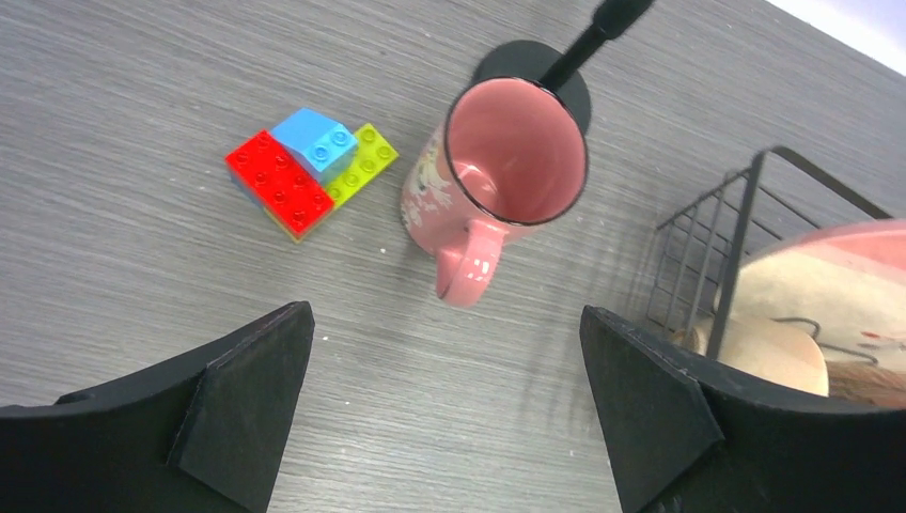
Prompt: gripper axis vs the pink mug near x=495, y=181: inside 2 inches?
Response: No.

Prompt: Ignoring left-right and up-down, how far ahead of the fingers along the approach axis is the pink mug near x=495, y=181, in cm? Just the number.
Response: 18.7

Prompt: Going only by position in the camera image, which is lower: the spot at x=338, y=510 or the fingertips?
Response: The spot at x=338, y=510.

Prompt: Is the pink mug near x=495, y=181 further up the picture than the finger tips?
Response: Yes.

